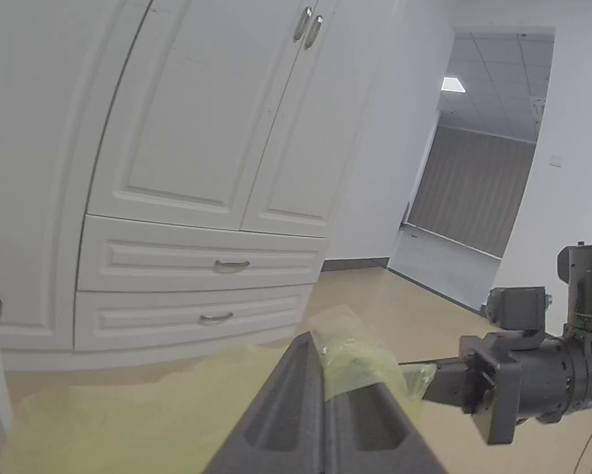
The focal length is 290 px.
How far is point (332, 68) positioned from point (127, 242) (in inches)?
29.14

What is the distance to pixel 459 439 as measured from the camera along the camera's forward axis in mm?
791

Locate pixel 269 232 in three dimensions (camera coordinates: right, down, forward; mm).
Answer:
(-82, -12, 901)

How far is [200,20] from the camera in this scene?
520 mm

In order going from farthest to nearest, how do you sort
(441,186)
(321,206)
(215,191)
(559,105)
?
(441,186)
(559,105)
(321,206)
(215,191)

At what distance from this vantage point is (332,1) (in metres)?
0.69

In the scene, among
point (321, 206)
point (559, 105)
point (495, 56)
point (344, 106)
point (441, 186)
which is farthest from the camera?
point (441, 186)

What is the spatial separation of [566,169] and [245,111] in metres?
2.24

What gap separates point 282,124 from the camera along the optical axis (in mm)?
774

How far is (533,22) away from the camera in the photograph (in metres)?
1.55

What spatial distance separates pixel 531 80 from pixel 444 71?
2.18 meters

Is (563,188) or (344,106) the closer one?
(344,106)

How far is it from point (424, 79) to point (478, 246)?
209.48 inches

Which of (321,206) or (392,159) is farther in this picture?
(392,159)

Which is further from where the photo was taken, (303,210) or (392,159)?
(392,159)

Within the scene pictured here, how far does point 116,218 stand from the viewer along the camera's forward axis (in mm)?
597

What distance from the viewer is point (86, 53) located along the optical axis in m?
0.42

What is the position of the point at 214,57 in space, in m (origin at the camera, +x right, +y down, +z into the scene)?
(-0.193, -0.399, 0.580)

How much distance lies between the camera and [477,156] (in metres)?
5.82

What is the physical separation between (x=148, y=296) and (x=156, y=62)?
1.815 feet

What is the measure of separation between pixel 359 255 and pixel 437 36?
2.00m

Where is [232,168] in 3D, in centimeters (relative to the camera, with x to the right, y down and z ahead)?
(-16.5, -17.3, 73.5)

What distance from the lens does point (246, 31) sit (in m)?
0.59
